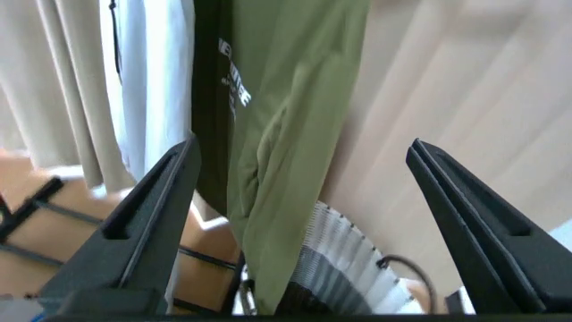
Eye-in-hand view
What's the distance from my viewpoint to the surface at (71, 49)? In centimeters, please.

72.0

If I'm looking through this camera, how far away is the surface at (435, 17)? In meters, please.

0.576

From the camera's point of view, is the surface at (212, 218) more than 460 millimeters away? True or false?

true

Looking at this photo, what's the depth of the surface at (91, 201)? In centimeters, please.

101.4

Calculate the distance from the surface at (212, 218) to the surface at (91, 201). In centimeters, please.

42.4

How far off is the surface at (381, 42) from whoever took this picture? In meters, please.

0.623

